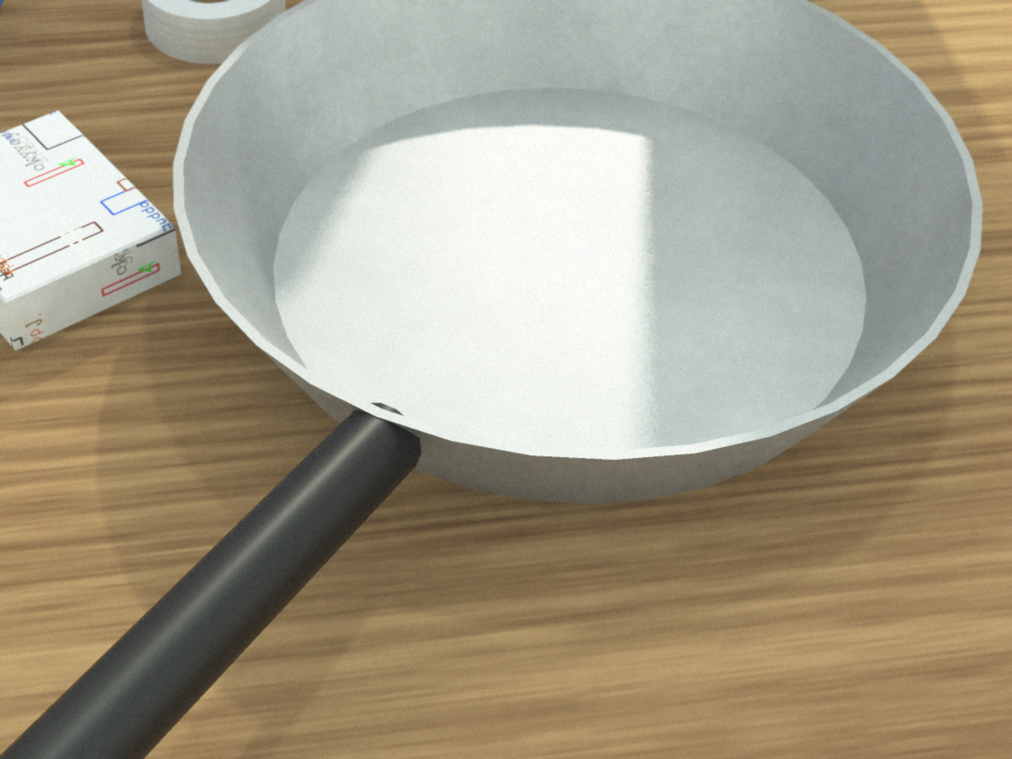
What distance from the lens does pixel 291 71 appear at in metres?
0.592

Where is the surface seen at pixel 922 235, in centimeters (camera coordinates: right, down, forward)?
(12.7, -4.4, 55.2)

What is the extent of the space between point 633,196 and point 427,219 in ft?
0.226

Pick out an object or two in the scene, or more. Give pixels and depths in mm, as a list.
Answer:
- box (71, 232): 549 mm

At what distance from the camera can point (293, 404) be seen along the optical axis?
20.89 inches

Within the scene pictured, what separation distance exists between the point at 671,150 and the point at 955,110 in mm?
108

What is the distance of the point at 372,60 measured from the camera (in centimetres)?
61.3

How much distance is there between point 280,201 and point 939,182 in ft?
0.678

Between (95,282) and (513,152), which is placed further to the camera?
(513,152)

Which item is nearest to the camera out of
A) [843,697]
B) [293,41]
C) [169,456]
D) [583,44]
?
[843,697]

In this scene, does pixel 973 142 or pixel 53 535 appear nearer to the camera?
pixel 53 535

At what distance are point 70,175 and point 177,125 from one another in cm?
6.3

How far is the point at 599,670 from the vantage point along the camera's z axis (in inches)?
18.42

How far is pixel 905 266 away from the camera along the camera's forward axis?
552mm

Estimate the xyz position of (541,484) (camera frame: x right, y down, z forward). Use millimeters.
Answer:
(10, 28, 488)

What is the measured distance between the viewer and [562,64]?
25.00 inches

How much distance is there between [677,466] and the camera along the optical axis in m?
0.474

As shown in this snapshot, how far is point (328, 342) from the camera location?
0.543 metres
